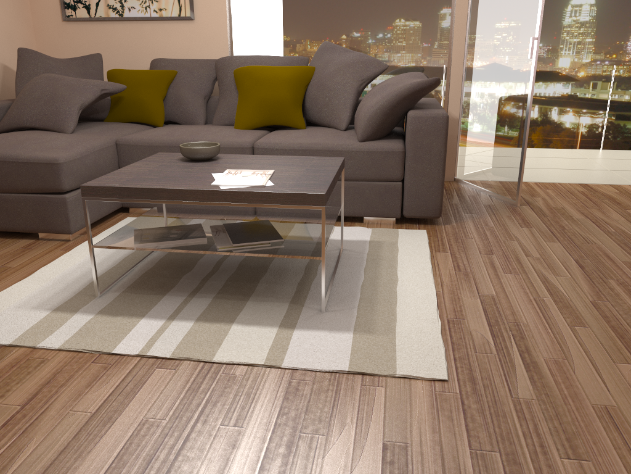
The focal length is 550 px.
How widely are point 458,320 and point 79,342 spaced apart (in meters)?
1.60

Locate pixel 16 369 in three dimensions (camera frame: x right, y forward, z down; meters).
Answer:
(-1.12, 2.05, 0.50)

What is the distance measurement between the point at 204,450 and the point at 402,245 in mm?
1999

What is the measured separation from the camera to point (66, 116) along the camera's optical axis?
3.85 metres

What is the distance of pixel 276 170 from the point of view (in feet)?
9.00

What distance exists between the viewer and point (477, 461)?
5.19 feet

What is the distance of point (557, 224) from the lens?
3749mm

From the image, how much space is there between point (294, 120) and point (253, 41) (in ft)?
4.09

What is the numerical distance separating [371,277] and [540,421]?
1247 millimetres

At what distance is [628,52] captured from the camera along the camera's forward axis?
7590 millimetres

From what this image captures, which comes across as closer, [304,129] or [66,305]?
[66,305]

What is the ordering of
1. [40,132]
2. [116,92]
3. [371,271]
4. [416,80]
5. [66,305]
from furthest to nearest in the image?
[116,92] > [40,132] > [416,80] > [371,271] > [66,305]

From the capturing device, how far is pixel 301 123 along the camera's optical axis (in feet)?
13.6

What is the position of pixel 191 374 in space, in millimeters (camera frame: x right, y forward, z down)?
(-455, 2011, 507)

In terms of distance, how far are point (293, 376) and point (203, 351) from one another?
397mm

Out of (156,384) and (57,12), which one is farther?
(57,12)

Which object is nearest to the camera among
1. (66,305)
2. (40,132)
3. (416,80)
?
(66,305)

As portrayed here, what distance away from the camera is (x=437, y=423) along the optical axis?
1.74m

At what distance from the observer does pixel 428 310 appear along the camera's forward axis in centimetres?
249

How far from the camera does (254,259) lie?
3.10 m

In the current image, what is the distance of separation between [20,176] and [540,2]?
11.7 feet

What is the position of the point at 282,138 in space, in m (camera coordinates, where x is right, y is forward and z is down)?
(-0.23, 3.79, -0.68)

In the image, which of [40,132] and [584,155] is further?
[584,155]
